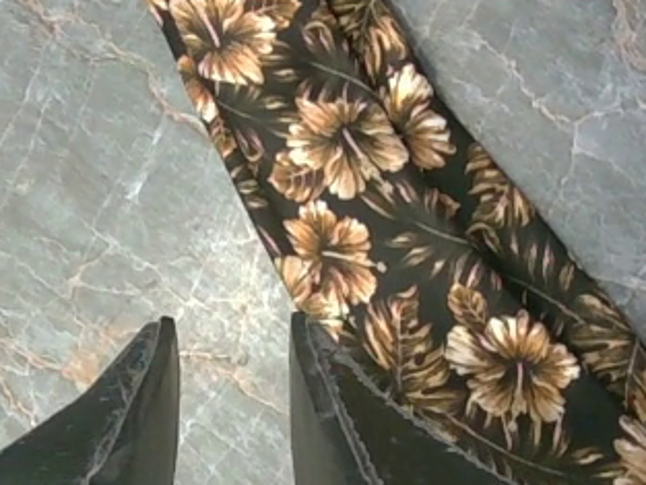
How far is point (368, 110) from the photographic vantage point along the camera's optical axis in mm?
198

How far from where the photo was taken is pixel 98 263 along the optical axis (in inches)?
9.15

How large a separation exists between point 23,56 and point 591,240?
0.515 ft

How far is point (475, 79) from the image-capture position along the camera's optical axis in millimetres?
204

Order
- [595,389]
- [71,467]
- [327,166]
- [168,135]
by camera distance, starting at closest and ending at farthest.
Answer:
[71,467] → [595,389] → [327,166] → [168,135]

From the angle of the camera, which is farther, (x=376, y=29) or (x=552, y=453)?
(x=376, y=29)

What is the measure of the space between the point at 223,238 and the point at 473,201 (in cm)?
6.3

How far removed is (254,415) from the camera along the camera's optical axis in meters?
0.22

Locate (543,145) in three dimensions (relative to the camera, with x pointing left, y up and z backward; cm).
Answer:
(-4.7, 2.1, -19.9)

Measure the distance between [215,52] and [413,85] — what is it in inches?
1.87

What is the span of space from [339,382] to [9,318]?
0.16 m

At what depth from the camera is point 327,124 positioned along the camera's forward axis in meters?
0.20

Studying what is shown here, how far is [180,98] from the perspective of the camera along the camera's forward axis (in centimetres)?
22.8

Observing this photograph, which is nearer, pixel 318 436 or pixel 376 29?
pixel 318 436

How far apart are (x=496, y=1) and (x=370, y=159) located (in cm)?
4.7

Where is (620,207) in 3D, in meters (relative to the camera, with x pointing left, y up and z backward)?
(-0.062, 0.007, -0.193)

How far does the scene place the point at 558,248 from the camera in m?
0.19

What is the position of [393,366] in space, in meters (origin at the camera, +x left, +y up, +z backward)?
(-0.014, -0.027, -0.194)

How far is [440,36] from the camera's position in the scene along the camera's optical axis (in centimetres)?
20.7

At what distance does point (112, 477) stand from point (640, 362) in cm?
13.2

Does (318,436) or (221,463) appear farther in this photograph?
(221,463)

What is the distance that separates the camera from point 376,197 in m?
0.19

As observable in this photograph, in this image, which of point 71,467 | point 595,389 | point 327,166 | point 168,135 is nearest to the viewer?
point 71,467
